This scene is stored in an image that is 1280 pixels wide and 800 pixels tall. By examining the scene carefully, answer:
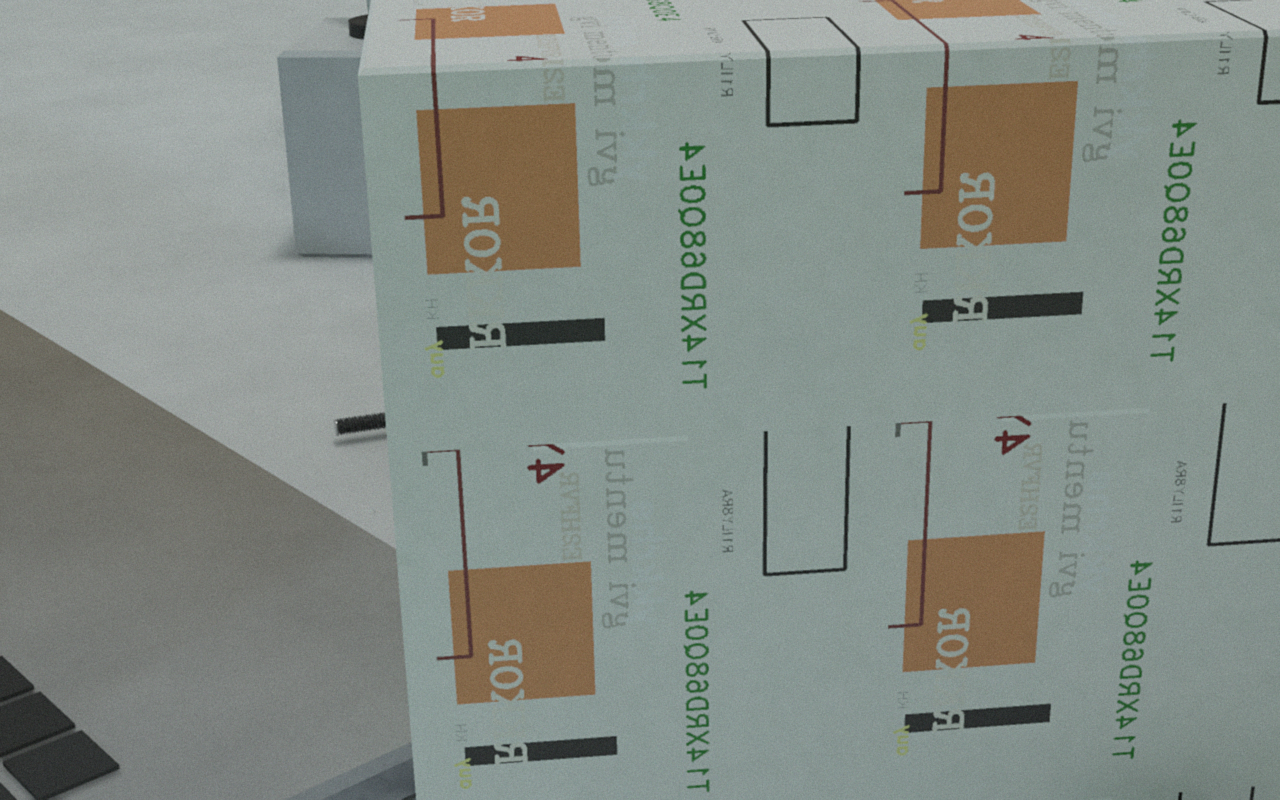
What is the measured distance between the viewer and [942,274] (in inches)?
10.06

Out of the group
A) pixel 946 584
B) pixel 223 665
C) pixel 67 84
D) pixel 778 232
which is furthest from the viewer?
pixel 67 84

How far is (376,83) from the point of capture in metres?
0.237

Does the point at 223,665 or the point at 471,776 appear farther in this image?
the point at 223,665

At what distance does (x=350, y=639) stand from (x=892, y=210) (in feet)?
0.600

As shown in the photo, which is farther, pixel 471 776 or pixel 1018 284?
pixel 471 776

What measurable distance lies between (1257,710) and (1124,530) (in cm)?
4.2

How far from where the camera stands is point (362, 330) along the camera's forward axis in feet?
1.944

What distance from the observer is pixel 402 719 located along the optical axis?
1.174ft

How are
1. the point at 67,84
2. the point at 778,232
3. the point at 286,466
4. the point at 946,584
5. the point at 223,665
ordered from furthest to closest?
the point at 67,84 > the point at 286,466 > the point at 223,665 > the point at 946,584 > the point at 778,232

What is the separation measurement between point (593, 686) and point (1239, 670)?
0.333 ft

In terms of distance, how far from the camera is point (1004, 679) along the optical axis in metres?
0.283

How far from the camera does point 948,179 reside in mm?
250

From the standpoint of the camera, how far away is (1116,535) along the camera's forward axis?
0.275m

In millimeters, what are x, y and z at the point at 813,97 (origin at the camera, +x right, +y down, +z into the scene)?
(23, -40, 244)

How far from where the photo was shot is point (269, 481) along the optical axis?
18.10 inches

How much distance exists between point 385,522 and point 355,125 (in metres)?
0.220

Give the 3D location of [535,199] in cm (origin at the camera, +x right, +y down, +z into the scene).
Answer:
(-1.4, -2.7, 24.5)

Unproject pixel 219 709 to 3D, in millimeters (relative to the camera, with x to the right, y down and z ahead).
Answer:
(-83, 61, 363)

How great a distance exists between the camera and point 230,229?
0.696m

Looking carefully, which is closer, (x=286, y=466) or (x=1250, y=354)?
(x=1250, y=354)

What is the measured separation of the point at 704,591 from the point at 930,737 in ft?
0.149

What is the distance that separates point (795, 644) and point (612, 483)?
0.039 metres
